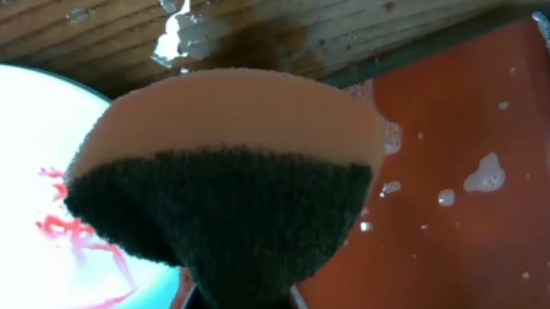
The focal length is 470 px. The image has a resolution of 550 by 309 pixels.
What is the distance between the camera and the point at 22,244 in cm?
25.3

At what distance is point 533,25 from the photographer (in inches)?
9.15

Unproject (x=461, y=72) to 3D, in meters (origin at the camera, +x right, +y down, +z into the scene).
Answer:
(0.093, -0.041, 0.241)

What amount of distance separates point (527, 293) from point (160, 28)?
0.27 metres

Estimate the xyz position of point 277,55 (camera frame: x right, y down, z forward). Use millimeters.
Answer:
(1, -50, 236)

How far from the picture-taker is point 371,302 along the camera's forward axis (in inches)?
11.67

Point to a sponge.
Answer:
(221,173)

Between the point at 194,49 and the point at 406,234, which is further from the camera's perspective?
the point at 406,234

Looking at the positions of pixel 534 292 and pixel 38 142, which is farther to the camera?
pixel 534 292

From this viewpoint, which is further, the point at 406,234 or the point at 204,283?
the point at 406,234

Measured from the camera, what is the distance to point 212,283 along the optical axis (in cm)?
7.3

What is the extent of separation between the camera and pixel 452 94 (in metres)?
0.24

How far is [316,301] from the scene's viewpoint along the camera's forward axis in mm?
293

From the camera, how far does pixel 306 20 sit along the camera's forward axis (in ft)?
0.76

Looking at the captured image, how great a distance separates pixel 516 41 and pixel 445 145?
0.202ft

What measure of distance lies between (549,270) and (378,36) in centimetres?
17.8

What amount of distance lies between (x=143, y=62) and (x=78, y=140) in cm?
5.1

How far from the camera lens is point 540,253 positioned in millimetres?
289
